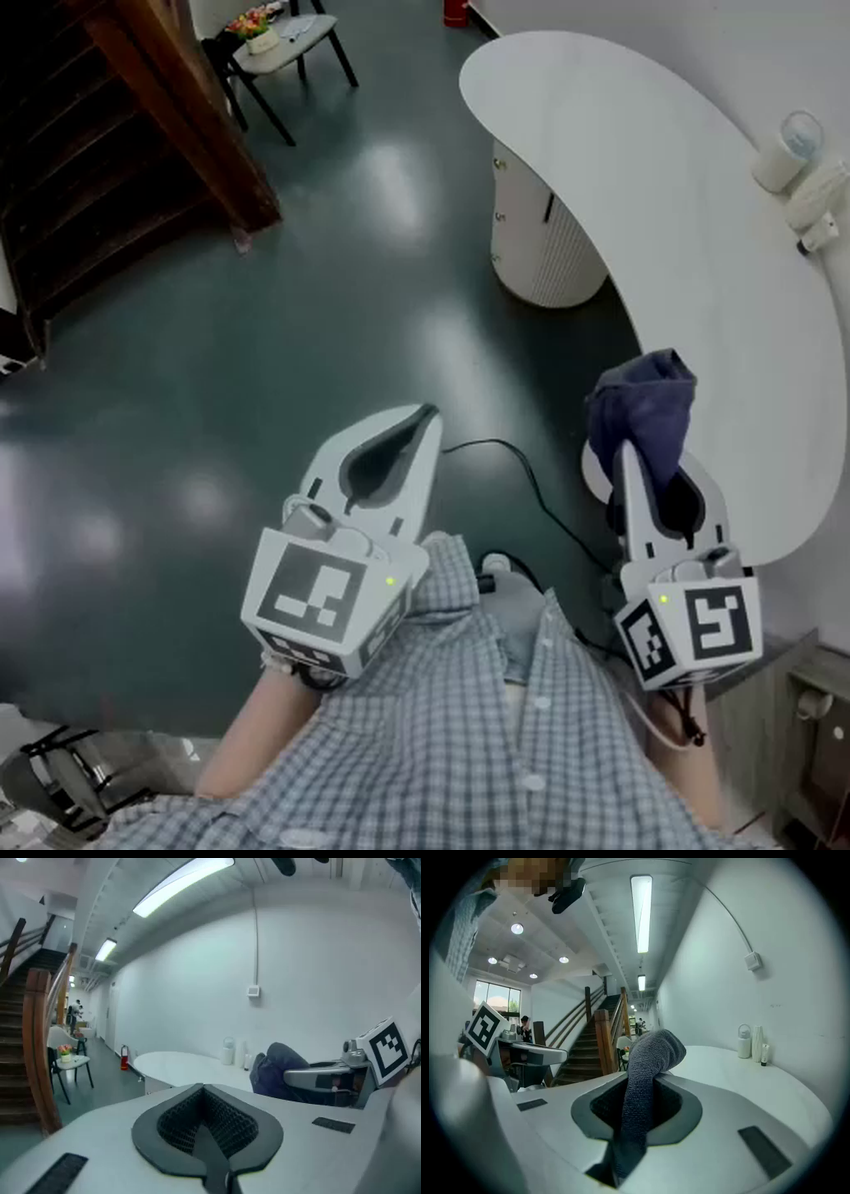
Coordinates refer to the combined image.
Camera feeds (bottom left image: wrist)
**Tell me the distance from the viewpoint to the tabletop @ (189, 1065).
[a] 0.26 meters
[b] 0.83 meters
[c] 0.15 meters
[d] 0.47 meters**
[b]

**Work out how far the cloth @ (283, 1070) is from the camera's viewpoint.
[a] 0.37 meters
[b] 0.19 meters**
[b]

**What's the depth of the spot at pixel (97, 1078) in this frame?
[a] 0.86 meters
[b] 1.40 meters**
[b]

